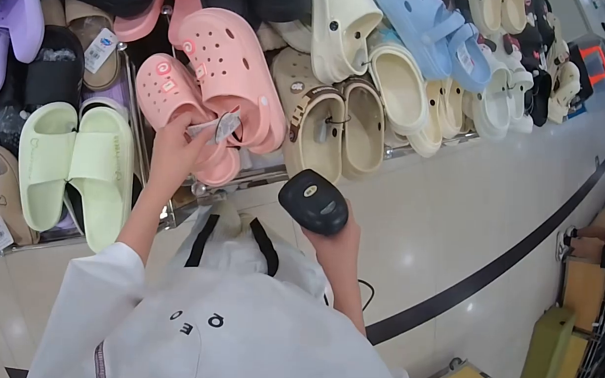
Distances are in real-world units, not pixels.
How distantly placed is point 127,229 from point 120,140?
7.08 inches

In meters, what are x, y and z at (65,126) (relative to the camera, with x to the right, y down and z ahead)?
(-0.407, -0.109, 0.402)

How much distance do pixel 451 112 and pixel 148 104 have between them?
2.050 feet

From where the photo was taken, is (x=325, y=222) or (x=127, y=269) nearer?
(x=127, y=269)

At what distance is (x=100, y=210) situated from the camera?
431 millimetres

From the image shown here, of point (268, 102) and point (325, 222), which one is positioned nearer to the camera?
point (325, 222)

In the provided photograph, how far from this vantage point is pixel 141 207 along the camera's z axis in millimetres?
330

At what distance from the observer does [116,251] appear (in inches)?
11.92

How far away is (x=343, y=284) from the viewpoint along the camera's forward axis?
38.5 cm

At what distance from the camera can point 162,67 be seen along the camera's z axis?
0.435 meters

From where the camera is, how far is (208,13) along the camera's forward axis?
1.294ft

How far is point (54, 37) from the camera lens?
343 millimetres

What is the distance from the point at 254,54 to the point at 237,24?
0.179 ft

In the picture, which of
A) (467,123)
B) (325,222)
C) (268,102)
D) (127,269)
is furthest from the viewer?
(467,123)

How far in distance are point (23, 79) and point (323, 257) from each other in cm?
57.6

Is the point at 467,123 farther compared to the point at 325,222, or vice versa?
the point at 467,123

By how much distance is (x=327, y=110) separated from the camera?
53.7 cm

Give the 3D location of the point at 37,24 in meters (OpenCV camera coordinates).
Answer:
(-0.390, -0.261, 0.280)

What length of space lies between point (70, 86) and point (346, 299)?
562 millimetres

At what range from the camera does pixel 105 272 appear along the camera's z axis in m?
0.280

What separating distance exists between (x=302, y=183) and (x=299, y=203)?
1.06 inches

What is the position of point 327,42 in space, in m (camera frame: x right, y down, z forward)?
(0.049, -0.220, 0.428)

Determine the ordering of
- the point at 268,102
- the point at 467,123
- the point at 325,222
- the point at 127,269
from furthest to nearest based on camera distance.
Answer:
the point at 467,123, the point at 268,102, the point at 325,222, the point at 127,269
